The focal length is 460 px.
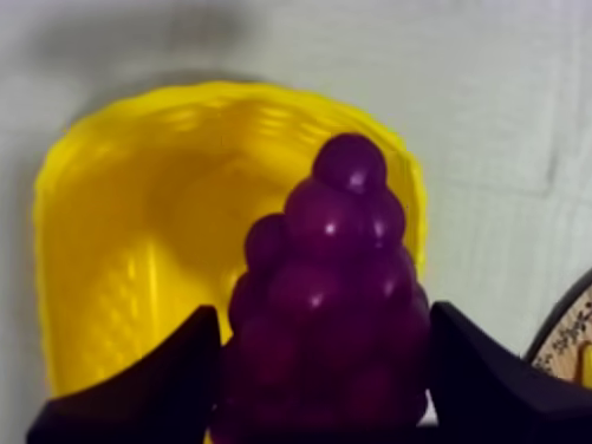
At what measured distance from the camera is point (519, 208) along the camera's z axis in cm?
31.3

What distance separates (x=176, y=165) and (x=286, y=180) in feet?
0.251

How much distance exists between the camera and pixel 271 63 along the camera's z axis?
1.011ft

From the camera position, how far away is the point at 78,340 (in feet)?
0.779

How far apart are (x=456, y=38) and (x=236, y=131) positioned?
0.175 metres

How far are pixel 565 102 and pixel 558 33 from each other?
58 millimetres

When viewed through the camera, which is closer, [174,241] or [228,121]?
[228,121]

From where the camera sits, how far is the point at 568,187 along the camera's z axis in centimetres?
31.1

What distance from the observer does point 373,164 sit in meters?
0.121

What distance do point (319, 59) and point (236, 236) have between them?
0.137 m

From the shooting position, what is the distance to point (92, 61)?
30.9 centimetres

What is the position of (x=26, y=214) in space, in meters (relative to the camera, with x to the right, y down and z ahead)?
(-0.215, -0.006, 0.319)

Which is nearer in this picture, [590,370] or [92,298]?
[92,298]

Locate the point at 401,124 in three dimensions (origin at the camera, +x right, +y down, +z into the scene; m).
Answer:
(0.073, -0.068, 0.310)

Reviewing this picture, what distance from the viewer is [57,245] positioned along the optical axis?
213mm

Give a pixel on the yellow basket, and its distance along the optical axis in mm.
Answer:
[116,236], 282 mm

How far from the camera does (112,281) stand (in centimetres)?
28.3

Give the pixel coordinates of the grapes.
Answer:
[346, 224]

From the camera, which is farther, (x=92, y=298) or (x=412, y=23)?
(x=412, y=23)
